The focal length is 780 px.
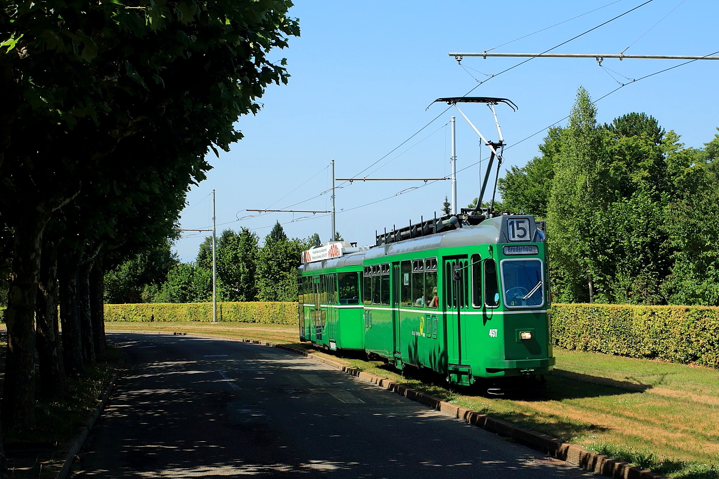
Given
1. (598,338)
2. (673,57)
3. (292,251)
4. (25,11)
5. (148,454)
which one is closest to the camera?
(25,11)

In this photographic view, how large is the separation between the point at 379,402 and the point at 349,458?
226 inches

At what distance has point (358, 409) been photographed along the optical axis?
583 inches

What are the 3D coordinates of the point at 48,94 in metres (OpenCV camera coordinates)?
(-3.22, -1.50, 8.09)

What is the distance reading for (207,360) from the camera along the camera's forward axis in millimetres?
28469

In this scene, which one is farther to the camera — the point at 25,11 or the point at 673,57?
the point at 673,57

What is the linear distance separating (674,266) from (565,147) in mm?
25449

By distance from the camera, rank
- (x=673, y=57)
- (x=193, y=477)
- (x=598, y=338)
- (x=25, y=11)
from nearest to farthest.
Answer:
1. (x=25, y=11)
2. (x=193, y=477)
3. (x=673, y=57)
4. (x=598, y=338)

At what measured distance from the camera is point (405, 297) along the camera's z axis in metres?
18.9

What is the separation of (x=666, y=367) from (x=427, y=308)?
6497mm

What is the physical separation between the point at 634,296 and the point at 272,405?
1774 cm

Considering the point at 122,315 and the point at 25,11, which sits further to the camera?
the point at 122,315

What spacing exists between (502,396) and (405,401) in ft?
6.36

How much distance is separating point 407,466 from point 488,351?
5.75 metres

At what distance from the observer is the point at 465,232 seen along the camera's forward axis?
16.1 meters

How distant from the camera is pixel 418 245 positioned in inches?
712

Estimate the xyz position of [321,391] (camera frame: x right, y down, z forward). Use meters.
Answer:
(-0.87, 3.47, 17.80)

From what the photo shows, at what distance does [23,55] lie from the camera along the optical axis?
27.7 ft

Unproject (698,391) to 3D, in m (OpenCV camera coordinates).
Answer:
(6.47, 2.91, 14.95)

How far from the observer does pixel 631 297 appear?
2912cm

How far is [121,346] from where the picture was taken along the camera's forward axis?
40.0 metres

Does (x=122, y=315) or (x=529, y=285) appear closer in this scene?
(x=529, y=285)

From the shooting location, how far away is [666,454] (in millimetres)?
9258
